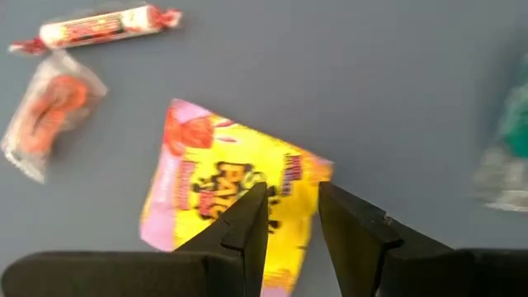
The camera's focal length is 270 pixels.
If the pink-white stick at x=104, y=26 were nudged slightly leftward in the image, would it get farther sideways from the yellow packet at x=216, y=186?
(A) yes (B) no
(A)
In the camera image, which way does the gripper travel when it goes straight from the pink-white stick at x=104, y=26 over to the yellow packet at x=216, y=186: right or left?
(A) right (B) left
(A)
